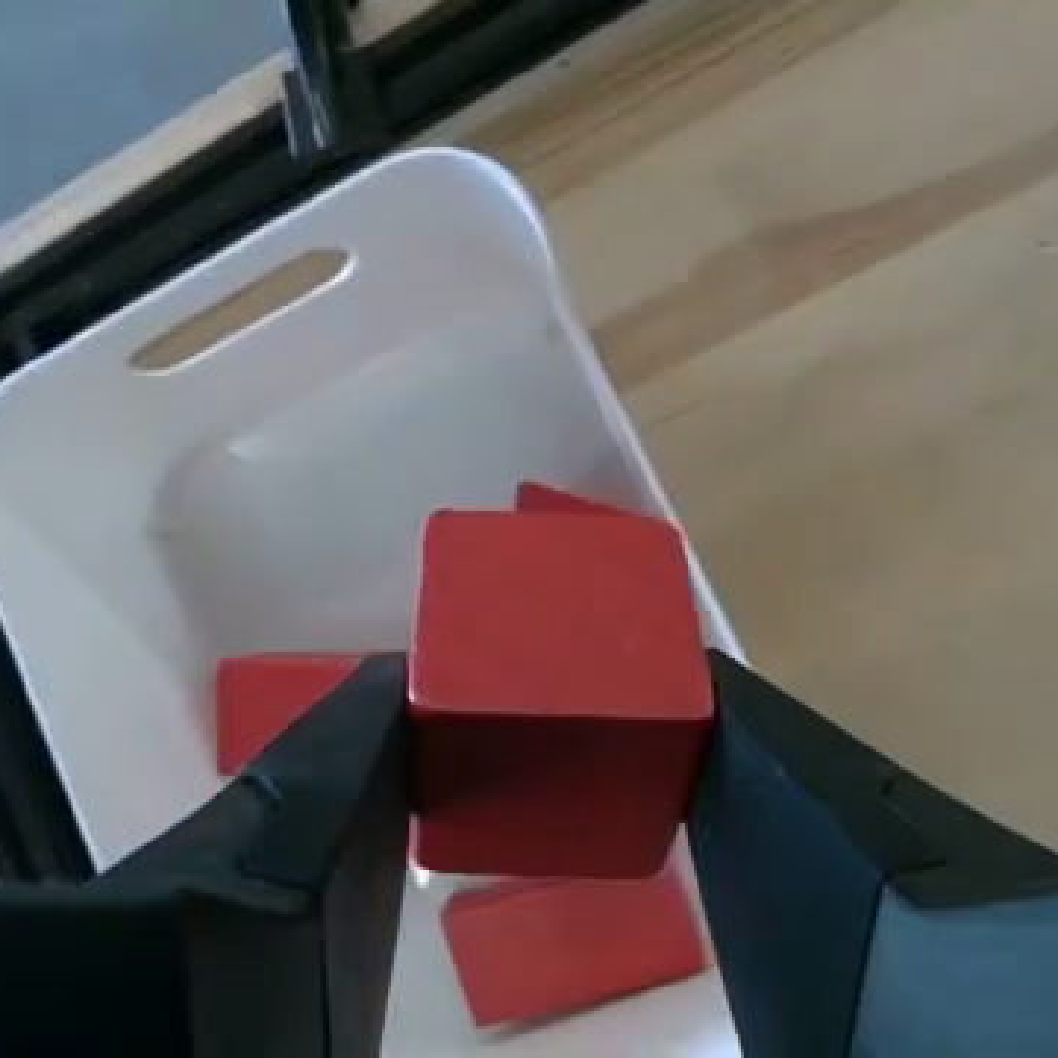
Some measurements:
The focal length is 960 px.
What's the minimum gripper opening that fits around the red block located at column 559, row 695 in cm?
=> 2.8 centimetres
